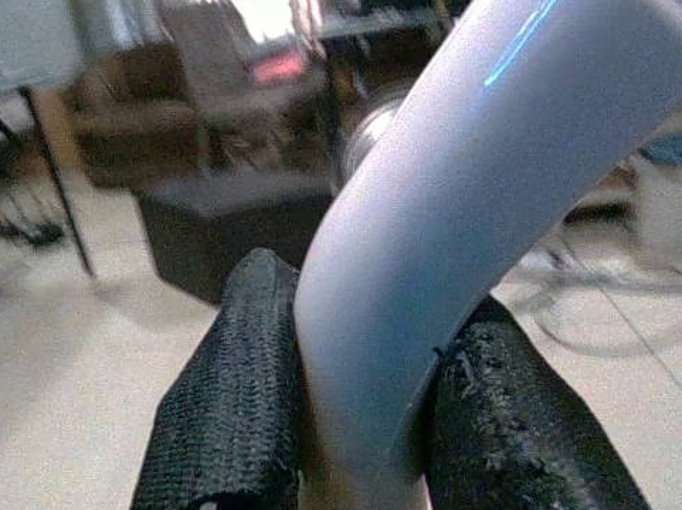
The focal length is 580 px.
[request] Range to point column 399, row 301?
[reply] 0.069 metres.
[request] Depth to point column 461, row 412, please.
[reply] 0.065 metres.
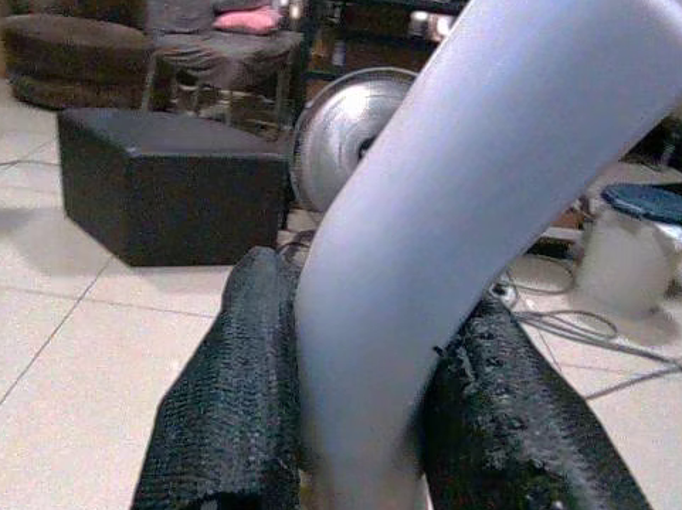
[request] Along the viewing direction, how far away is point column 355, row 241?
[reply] 0.069 metres.
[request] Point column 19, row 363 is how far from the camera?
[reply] 0.964 metres.
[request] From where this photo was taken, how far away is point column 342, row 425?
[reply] 0.075 metres.
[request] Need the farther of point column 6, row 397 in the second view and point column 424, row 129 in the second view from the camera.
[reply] Point column 6, row 397 in the second view.
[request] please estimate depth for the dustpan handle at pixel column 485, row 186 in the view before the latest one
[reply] 0.066 metres.
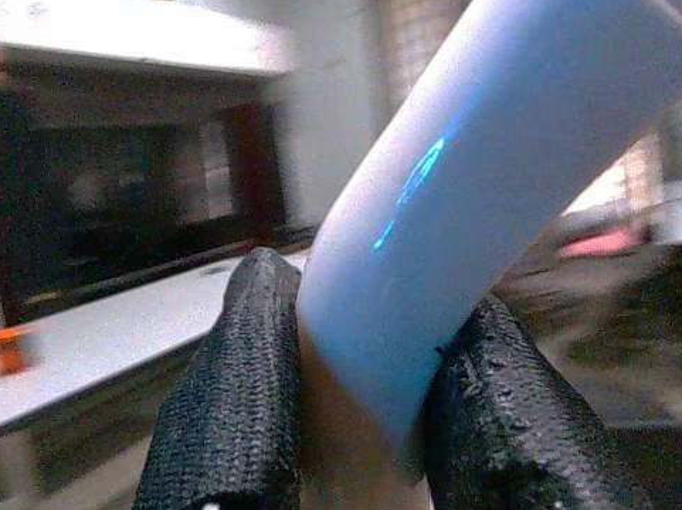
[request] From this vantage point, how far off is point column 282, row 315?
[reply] 0.077 metres.
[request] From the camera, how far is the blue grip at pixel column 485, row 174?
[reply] 0.067 metres.
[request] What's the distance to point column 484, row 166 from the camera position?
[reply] 0.067 metres.
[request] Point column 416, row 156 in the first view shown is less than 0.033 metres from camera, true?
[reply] No.
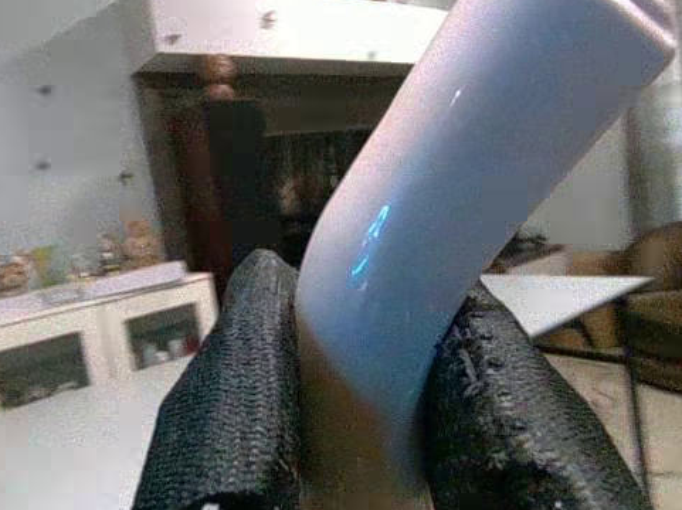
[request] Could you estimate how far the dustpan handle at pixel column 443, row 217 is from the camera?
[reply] 0.069 metres.
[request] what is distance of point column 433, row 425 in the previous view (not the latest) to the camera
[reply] 0.070 metres.
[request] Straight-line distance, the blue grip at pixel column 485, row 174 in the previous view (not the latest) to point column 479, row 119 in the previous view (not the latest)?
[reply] 0.006 metres.
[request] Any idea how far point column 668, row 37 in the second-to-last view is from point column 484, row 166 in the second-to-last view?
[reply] 0.024 metres.
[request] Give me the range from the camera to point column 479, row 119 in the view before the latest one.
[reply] 0.066 metres.
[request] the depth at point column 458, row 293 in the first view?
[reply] 0.069 metres.
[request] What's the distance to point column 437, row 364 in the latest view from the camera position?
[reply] 0.072 metres.
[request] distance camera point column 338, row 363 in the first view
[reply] 0.072 metres.
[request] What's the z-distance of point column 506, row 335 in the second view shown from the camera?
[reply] 0.070 metres.
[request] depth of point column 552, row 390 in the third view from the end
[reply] 0.063 metres.
